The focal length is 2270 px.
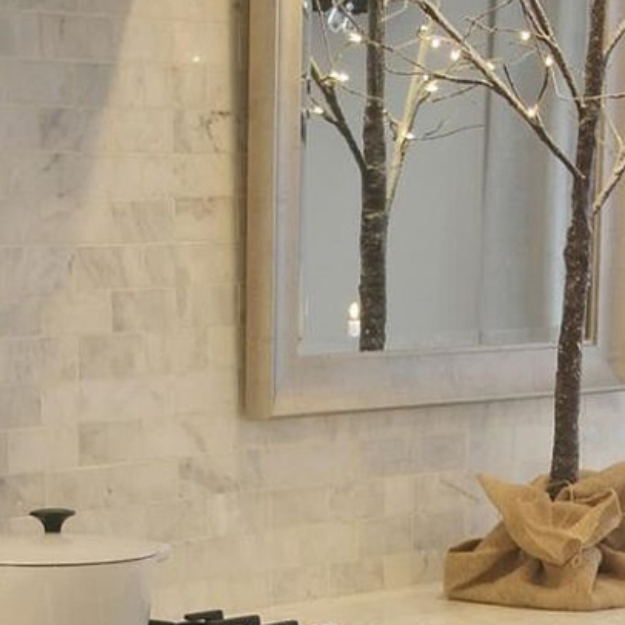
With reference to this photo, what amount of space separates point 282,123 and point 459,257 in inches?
14.6

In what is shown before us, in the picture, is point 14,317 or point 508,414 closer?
point 14,317

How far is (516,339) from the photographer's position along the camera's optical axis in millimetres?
3144

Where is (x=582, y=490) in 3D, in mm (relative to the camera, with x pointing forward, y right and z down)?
(2941, 352, 232)

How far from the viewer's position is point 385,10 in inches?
115

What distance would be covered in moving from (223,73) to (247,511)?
21.7 inches

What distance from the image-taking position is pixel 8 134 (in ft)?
8.54

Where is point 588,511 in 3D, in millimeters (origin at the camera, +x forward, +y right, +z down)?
(2886, 353, 255)

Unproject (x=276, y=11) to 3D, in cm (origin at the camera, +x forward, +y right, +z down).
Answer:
(281, -4, -37)

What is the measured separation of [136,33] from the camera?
273 centimetres

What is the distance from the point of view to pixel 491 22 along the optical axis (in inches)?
121

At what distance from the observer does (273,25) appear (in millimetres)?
2805

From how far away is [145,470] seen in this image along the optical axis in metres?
2.75

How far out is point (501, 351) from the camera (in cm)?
311

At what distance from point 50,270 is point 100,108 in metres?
0.20

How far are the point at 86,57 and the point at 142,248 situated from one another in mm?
239

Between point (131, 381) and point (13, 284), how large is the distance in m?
0.21

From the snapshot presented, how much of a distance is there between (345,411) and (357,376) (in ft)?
0.16

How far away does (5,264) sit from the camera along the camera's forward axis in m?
2.60

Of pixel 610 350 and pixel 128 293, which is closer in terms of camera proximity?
pixel 128 293
